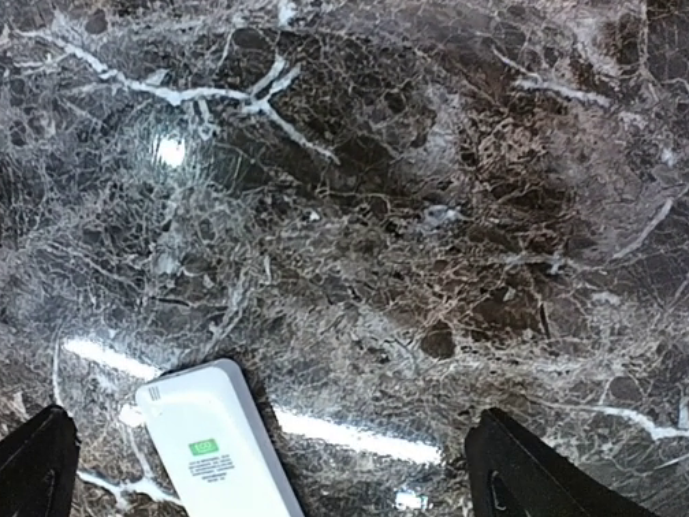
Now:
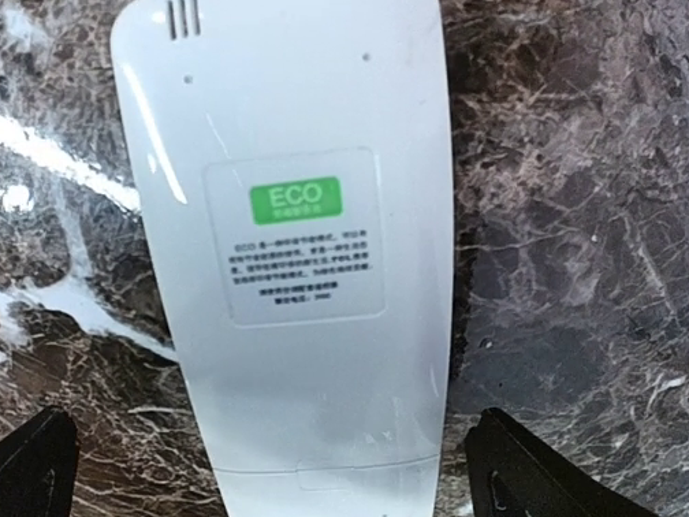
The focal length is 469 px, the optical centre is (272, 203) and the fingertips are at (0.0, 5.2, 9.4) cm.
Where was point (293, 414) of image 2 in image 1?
out of view
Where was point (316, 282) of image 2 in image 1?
[218, 473]
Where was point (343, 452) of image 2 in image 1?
out of view
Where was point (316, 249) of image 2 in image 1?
[215, 462]
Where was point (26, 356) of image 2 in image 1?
[131, 514]
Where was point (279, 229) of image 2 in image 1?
[201, 456]
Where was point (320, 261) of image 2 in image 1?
[217, 466]
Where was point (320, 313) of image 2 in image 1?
[223, 484]
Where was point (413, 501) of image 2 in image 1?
out of view
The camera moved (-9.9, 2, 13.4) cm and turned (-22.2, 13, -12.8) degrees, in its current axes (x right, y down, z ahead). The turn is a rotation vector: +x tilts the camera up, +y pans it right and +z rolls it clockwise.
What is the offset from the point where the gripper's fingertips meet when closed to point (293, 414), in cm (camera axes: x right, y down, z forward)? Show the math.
In image 1: out of view, so can't triangulate
Depth: about 9.0 cm
Right of the camera: about 0.4 cm
Down from the camera: about 4.3 cm
Offset = (right, down, depth) - fingertips = (0.4, 4.3, 9.0) - (0.0, 5.2, 9.4) = (0.4, -0.9, -0.4) cm
Between the fingers? yes
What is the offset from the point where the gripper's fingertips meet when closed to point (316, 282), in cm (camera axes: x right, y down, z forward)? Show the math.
In image 1: (218, 473)
Lens distortion: too large to triangulate
Depth: about 8.0 cm
Right of the camera = (x - centre x) * depth / focal length = (316 - 272) * 8.0 / 469 = 0.8 cm
Down from the camera = (y - centre y) * depth / focal length = (282 - 203) * 8.0 / 469 = 1.3 cm
Offset = (right, down, depth) - fingertips = (0.8, 1.3, 8.0) - (0.0, 5.2, 9.4) = (0.8, -3.9, -1.4) cm
Between the fingers? no
